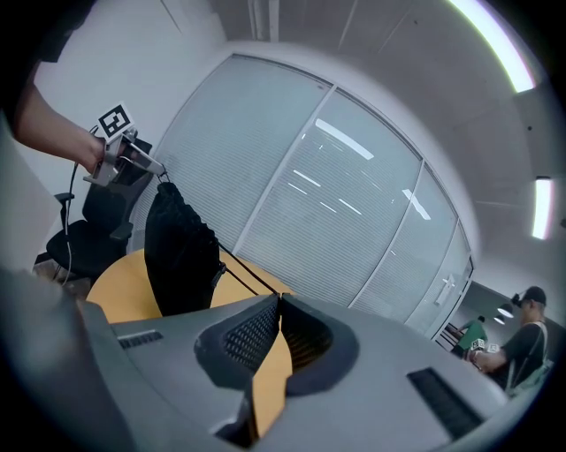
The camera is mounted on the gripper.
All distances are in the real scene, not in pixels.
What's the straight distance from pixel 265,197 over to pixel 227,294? 25 in
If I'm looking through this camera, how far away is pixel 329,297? 40 in
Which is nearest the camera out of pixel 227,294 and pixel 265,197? pixel 227,294
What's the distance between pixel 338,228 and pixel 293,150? 25 in
